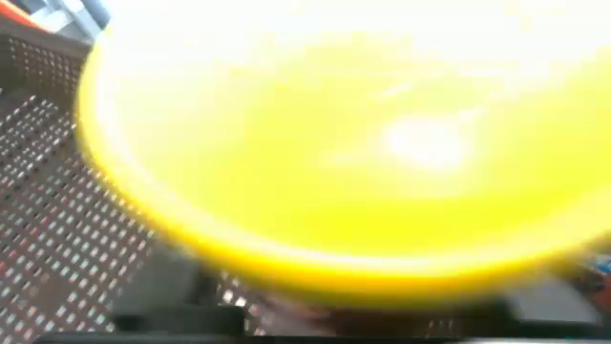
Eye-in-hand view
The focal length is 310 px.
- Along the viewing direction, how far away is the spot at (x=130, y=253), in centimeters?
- ~24.0 centimeters
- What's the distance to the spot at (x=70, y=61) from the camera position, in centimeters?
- ~25.8 centimeters
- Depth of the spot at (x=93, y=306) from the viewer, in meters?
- ~0.218 meters
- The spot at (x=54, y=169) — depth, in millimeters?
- ~278 millimeters
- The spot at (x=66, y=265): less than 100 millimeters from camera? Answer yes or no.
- no
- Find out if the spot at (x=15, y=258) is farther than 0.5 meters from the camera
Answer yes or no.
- no
